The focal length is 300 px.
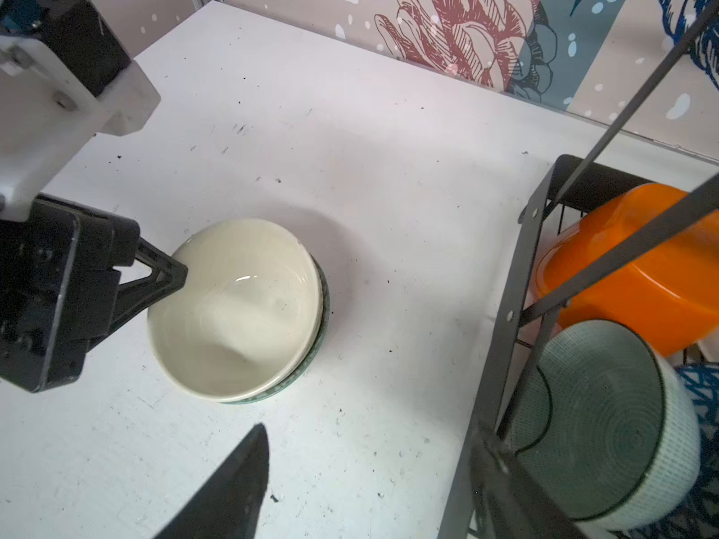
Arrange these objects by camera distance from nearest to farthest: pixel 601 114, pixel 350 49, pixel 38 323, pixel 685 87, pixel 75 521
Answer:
pixel 38 323 → pixel 75 521 → pixel 685 87 → pixel 601 114 → pixel 350 49

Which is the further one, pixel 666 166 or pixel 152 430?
pixel 666 166

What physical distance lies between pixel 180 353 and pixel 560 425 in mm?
270

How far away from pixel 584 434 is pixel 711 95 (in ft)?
1.35

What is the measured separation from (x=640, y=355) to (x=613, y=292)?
4.7 cm

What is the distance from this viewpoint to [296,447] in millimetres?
238

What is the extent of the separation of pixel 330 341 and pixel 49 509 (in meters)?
0.23

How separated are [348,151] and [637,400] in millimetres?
331

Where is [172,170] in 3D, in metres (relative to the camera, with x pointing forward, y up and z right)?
(0.363, 0.109, -0.218)

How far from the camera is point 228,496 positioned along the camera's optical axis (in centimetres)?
6.9

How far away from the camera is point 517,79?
1.368ft

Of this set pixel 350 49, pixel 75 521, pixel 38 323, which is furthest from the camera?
pixel 350 49

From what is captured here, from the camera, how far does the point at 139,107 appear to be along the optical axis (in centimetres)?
15.4

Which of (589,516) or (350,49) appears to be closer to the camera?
(589,516)

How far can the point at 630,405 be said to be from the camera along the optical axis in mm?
169

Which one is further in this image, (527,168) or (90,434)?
(527,168)

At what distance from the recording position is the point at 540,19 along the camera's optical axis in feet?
1.18

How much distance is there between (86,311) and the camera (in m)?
0.13

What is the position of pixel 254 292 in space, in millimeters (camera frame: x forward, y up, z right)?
(262, -18, -89)

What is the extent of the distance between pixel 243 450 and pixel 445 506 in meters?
0.20

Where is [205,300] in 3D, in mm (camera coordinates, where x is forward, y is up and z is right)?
(245, -23, -121)

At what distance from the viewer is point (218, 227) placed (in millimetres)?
231

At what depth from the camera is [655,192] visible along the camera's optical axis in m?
0.20
